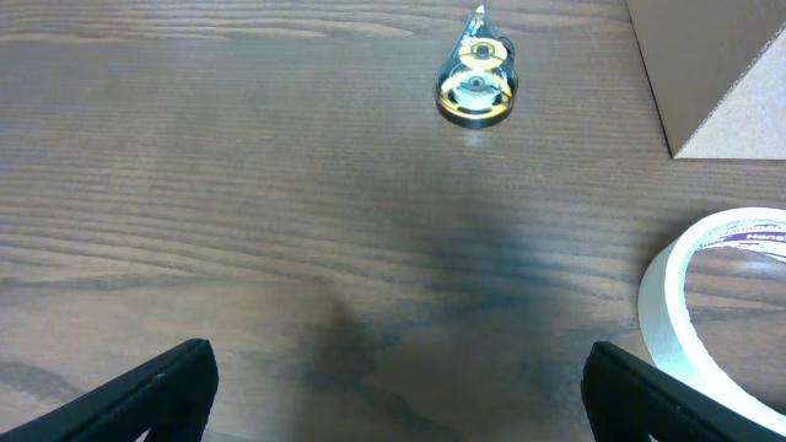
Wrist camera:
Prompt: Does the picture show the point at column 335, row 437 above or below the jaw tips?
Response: below

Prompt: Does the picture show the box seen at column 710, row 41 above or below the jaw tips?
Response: above

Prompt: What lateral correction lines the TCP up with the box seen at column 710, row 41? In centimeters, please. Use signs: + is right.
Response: +13.7

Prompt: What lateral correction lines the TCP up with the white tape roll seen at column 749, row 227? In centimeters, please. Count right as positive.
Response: +15.0

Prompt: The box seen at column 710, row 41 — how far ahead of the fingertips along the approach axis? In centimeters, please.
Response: 11.9

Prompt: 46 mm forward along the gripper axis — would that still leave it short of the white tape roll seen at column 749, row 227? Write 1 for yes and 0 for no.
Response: 1

